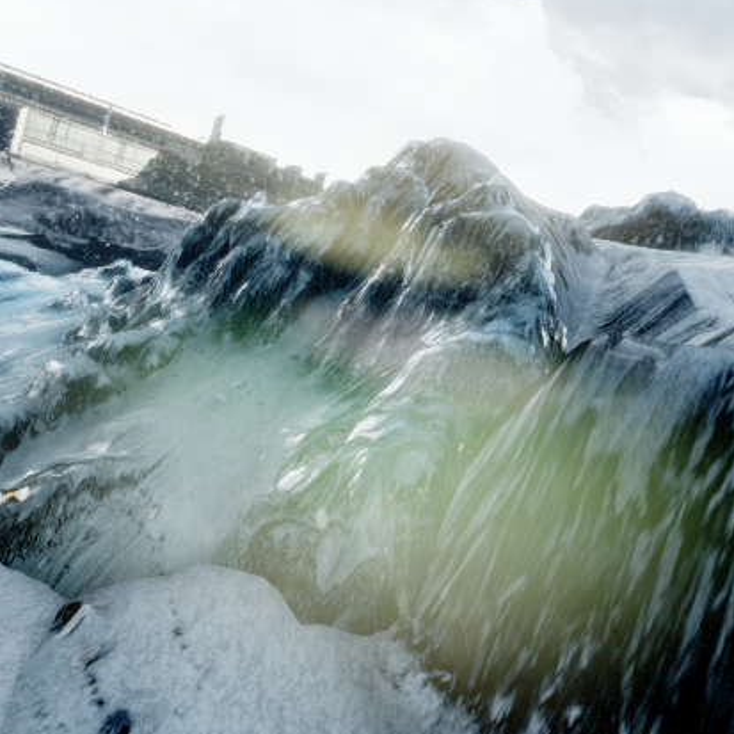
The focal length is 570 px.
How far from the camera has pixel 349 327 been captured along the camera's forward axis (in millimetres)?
5771

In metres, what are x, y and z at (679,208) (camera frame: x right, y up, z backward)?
(9.90, 5.02, -16.99)

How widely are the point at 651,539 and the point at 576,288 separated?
6.16 m

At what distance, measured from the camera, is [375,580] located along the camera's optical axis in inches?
161

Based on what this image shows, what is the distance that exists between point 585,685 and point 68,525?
3.88m

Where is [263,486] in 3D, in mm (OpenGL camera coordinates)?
(-808, -912, -4737)

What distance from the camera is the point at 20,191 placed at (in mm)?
20013

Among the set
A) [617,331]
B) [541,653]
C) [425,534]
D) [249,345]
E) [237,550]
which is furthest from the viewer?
[617,331]

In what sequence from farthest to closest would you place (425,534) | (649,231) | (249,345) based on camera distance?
(649,231), (249,345), (425,534)

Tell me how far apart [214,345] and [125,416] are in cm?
112

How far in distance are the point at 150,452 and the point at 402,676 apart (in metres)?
2.68

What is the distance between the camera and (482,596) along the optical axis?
374 cm

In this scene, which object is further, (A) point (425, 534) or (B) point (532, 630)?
(A) point (425, 534)

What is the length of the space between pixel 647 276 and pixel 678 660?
240 inches

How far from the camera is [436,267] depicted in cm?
543

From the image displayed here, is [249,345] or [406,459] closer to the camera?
[406,459]

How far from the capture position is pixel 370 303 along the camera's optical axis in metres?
5.88

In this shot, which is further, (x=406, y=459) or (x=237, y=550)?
(x=237, y=550)

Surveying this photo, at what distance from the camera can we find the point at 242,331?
6.25 metres

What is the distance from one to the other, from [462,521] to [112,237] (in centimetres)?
1873

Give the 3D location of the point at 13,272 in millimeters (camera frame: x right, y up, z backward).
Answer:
(-6245, 1726, -10273)

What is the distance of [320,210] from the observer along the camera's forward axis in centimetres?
705

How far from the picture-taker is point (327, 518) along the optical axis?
430 centimetres
